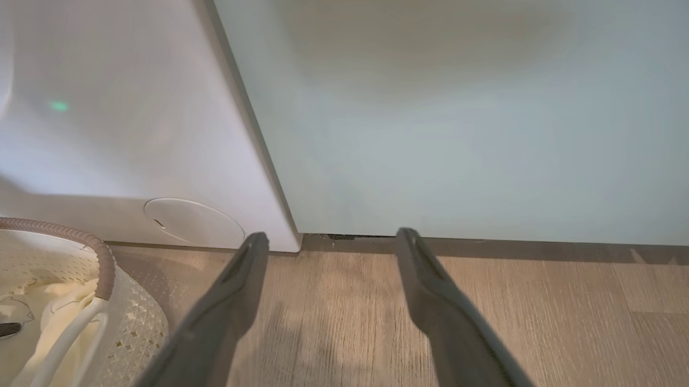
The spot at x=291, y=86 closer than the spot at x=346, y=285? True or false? true
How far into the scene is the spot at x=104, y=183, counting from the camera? 28.4 centimetres
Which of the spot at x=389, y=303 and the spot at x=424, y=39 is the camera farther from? the spot at x=389, y=303
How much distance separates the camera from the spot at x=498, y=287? 37.1 centimetres
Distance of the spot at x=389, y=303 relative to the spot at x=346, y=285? 5.4 centimetres
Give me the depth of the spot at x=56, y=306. 28.2 centimetres
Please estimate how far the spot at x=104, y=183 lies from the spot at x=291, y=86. 22.9 centimetres
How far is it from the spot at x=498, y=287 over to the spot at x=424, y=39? 31.9 centimetres
